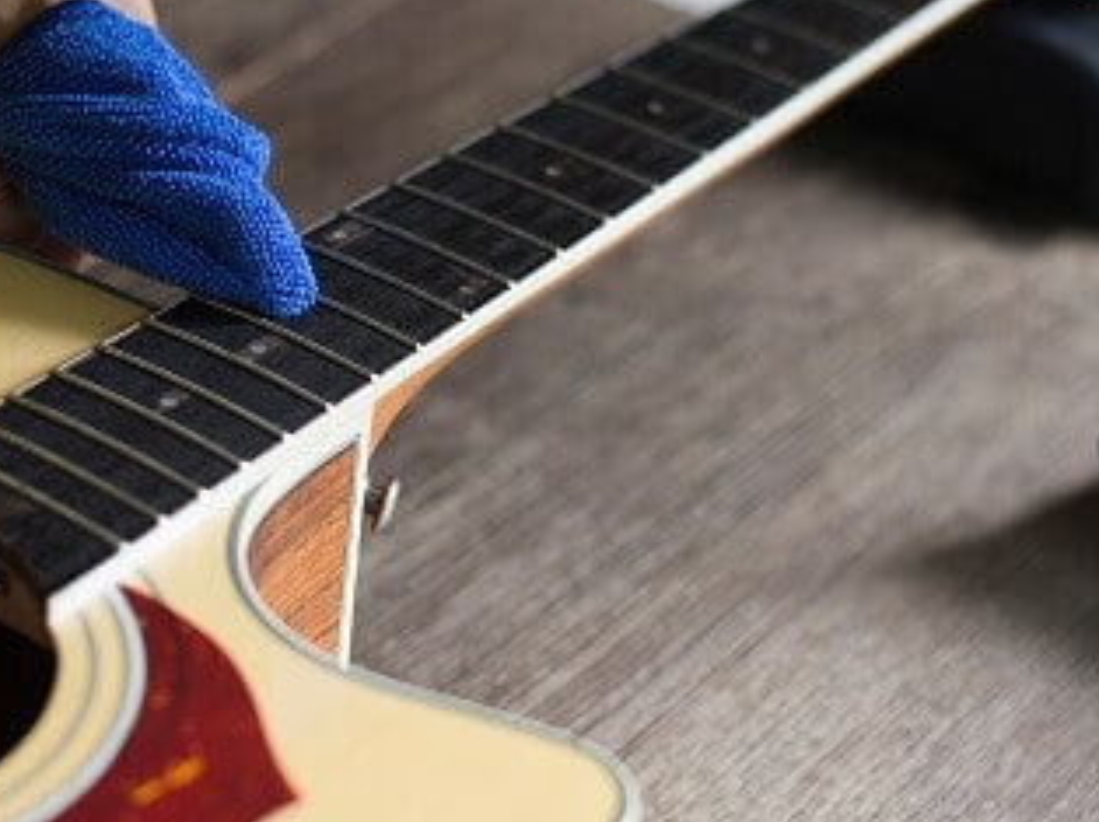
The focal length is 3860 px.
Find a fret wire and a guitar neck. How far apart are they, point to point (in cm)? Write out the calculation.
Fret wire: pixel (292, 337), depth ~ 91.9 cm
Guitar neck: pixel (435, 250), depth ~ 95.6 cm
Offset across the image ~ 4.1 cm
Depth offset = 95.6 - 91.9 = 3.7 cm
Distance = sqrt(offset across the image**2 + depth offset**2) = sqrt(4.1**2 + 3.7**2) = 5.5 cm
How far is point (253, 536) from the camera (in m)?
0.876
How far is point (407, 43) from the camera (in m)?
1.240
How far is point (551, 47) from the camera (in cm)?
124.0
